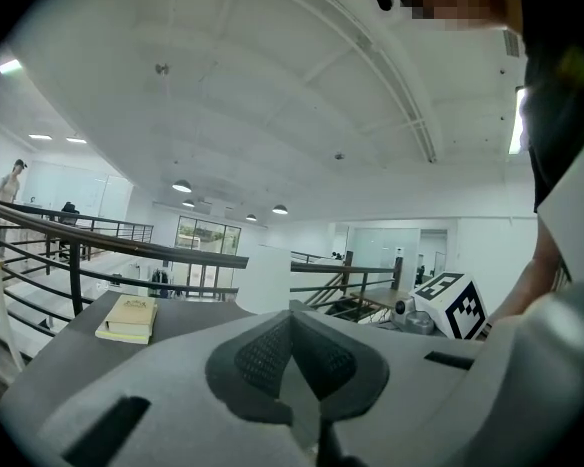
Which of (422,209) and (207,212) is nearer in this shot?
(422,209)

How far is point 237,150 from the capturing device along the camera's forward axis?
3.986 m

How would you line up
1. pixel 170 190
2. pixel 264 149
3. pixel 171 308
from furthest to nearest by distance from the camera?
pixel 170 190
pixel 264 149
pixel 171 308

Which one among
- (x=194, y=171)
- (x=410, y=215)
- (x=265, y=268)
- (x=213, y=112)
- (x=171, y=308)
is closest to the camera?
(x=265, y=268)

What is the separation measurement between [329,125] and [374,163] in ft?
5.478

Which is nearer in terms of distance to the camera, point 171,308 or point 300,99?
point 171,308

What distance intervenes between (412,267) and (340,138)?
177.56 inches

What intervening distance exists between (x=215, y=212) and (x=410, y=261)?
7.896 meters

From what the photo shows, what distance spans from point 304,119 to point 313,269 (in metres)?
3.105

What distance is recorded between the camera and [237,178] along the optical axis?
5352 mm

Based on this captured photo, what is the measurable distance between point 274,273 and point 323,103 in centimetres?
317.0

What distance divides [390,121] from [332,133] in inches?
49.70

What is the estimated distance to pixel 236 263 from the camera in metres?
0.938

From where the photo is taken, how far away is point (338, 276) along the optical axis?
396.8 cm

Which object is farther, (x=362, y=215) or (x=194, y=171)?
(x=194, y=171)

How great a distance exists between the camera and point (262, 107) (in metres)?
2.565

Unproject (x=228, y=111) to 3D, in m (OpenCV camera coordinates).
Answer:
(-1.383, -2.693, 2.660)

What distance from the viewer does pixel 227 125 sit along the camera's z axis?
3.064 meters

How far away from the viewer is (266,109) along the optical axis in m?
2.611

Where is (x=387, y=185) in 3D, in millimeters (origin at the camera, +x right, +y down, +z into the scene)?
(2573, -1306, 3606)

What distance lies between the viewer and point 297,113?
264.1 centimetres

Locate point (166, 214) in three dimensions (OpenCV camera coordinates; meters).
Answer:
(-6.026, -0.946, 6.019)

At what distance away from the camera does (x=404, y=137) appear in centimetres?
246.4
